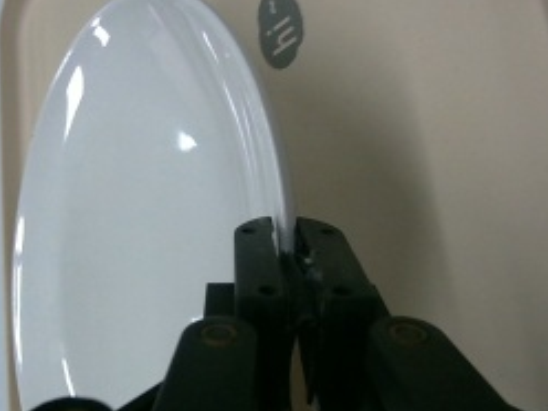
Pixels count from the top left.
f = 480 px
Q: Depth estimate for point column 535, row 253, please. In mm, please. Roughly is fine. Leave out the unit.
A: 122
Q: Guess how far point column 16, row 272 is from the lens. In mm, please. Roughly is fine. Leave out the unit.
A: 221
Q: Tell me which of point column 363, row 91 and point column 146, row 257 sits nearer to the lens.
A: point column 363, row 91
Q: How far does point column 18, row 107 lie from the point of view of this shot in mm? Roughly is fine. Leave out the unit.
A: 273
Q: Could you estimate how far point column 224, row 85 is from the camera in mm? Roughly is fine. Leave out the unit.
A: 153
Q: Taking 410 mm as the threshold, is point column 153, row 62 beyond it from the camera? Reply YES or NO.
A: NO
